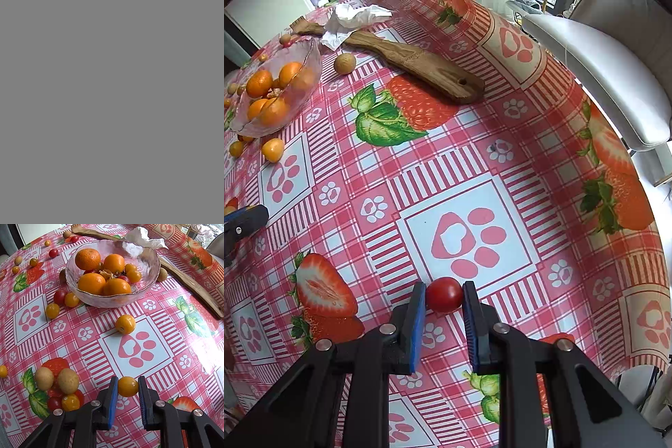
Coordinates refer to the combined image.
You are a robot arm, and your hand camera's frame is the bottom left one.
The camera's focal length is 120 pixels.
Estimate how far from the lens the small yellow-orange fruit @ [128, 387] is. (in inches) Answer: Estimated at 4.1 inches.
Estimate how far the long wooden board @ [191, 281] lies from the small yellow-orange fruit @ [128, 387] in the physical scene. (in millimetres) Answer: Roughly 216 millimetres in a straight line.
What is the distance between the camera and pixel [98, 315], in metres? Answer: Roughly 0.168 metres from the viewpoint.
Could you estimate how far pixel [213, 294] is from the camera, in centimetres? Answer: It's 18.0 centimetres away.
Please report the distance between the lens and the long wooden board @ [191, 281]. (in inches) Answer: Estimated at 7.2 inches.
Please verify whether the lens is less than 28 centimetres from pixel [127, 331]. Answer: yes
